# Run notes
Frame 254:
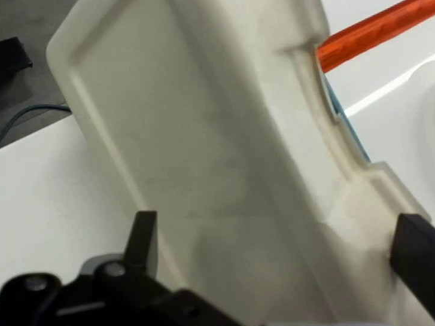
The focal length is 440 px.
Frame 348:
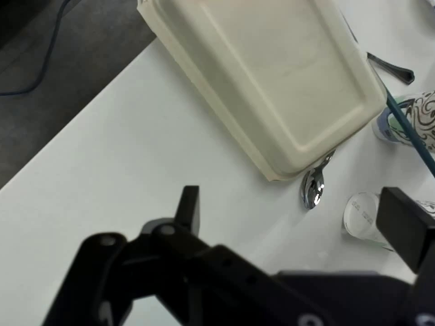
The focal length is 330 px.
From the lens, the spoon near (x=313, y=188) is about 16 in away.
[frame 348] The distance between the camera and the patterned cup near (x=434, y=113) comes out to 14 in.
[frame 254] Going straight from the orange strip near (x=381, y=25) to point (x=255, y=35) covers 13 in.
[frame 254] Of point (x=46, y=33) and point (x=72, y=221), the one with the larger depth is point (x=46, y=33).
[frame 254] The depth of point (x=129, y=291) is 4 in.
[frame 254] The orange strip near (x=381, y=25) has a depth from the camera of 17 in.
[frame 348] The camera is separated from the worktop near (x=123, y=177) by 13 in.
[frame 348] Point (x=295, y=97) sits 11 in from the camera.
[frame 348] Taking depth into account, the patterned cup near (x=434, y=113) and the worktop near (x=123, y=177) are 13 in apart.
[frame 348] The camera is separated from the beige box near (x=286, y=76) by 11 in.
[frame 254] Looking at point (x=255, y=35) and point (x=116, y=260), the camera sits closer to point (x=116, y=260).
